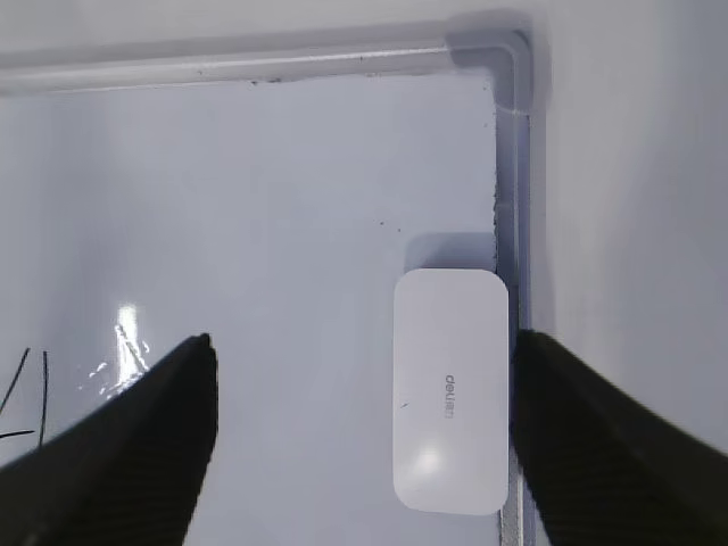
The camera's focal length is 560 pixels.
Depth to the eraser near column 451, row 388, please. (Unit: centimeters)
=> Maybe 30.7 centimeters.
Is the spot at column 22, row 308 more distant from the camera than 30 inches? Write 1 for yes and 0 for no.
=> 0
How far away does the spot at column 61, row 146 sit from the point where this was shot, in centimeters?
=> Depth: 37.0 centimeters.
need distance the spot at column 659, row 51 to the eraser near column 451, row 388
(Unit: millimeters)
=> That's roughly 219 millimeters.
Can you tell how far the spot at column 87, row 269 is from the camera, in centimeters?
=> The spot at column 87, row 269 sits about 36.9 centimeters away.
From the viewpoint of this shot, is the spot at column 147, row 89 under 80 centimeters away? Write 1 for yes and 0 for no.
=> 1
